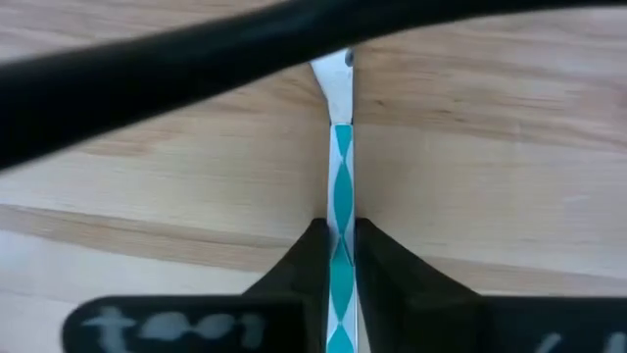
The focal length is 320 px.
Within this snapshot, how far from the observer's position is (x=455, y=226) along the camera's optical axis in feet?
0.392

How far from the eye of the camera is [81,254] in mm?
144

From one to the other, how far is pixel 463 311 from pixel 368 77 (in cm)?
7.7

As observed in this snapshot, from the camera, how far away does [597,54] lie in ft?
0.303

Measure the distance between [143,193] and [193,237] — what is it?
0.027 m

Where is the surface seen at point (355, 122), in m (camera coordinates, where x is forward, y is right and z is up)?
(0.107, 0.013, 0.020)

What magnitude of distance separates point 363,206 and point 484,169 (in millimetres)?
44

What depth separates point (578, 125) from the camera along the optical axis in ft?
0.328

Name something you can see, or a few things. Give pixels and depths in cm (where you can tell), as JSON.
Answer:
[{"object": "dark cable", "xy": [196, 68]}, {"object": "flat teal-and-white diamond-patterned utensil handle", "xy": [341, 191], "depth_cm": 11.3}]

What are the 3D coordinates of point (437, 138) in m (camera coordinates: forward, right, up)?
(0.107, 0.041, 0.014)

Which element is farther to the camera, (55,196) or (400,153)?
(55,196)

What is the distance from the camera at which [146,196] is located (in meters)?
0.129

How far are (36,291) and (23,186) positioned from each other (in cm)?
5.7

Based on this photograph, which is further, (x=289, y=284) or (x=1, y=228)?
(x=1, y=228)

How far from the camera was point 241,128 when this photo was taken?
0.114 meters

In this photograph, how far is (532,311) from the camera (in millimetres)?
35

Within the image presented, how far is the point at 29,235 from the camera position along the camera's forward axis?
0.143 meters

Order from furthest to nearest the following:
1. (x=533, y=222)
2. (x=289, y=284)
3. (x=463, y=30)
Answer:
(x=533, y=222) > (x=463, y=30) > (x=289, y=284)
